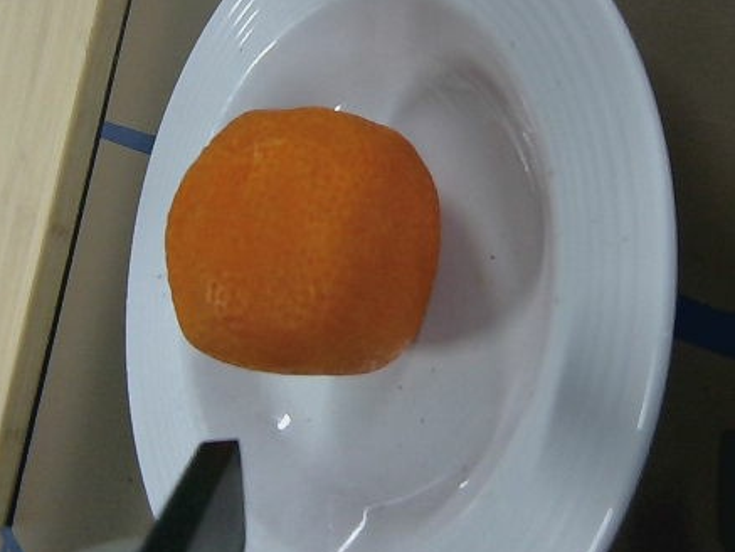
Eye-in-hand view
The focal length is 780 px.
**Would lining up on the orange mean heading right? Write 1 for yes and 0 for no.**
0

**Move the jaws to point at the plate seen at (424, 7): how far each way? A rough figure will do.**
left by 1 cm and up by 10 cm

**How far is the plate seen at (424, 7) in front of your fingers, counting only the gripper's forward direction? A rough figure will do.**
6 cm

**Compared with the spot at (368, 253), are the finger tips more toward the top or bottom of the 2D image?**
bottom

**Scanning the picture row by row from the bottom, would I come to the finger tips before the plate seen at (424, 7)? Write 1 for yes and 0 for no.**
1

